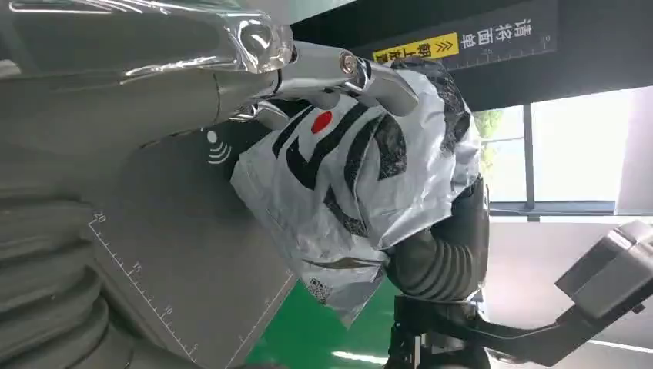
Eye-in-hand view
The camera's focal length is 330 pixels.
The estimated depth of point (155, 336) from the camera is 0.240 m.
